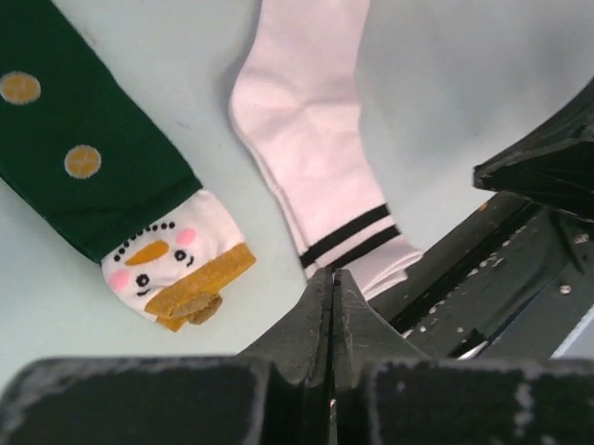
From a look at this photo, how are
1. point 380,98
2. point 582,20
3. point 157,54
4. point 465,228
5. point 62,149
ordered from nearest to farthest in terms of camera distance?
point 62,149 → point 157,54 → point 380,98 → point 465,228 → point 582,20

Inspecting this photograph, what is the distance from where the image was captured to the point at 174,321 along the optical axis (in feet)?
0.862

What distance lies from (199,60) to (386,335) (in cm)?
25.3

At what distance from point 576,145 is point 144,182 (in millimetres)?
237

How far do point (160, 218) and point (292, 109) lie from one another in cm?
11.6

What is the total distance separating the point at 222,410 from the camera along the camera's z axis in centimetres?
3.2

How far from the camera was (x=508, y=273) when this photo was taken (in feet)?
1.235

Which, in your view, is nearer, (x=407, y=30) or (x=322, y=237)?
(x=322, y=237)

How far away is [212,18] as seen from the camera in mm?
296

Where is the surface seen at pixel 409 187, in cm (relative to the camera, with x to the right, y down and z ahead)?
(9.0, -2.8, 34.6)

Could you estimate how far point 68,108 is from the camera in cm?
24.6

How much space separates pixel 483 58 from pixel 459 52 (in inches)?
1.17

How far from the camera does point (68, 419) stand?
3.2 centimetres

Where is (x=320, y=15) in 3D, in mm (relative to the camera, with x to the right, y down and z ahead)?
(18, -153, 324)

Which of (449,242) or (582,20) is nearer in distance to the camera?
(449,242)

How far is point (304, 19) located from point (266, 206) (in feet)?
0.457

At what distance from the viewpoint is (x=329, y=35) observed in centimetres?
32.7

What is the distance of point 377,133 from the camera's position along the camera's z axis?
1.109 ft

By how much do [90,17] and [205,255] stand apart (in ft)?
0.507

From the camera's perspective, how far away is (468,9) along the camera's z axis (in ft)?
1.257

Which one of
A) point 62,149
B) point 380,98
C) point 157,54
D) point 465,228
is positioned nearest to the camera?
point 62,149

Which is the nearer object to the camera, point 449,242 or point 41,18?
point 41,18

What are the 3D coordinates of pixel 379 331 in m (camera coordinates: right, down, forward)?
(0.017, 0.023, 0.089)
